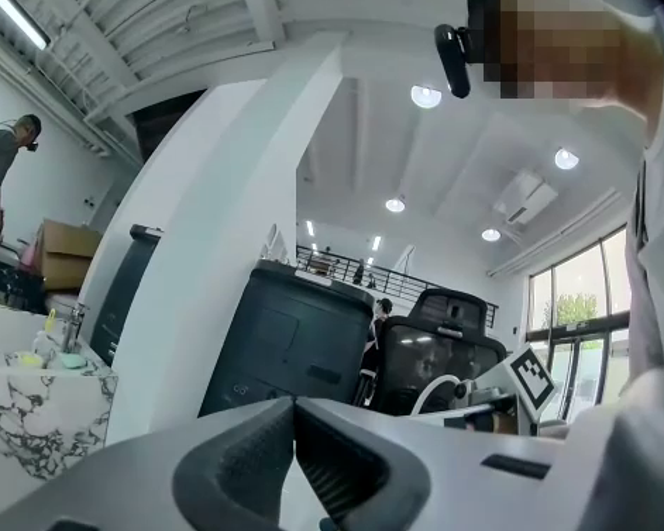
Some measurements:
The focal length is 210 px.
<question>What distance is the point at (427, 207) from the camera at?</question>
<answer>Approximately 594.4cm.</answer>
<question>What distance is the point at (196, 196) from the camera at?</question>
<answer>Approximately 53.8cm.</answer>
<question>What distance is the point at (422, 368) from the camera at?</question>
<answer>Approximately 75.2cm.</answer>
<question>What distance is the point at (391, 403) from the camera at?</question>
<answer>Approximately 74.2cm.</answer>
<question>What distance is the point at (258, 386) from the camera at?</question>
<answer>Approximately 59.9cm.</answer>
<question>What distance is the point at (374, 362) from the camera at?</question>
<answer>Approximately 88.7cm.</answer>
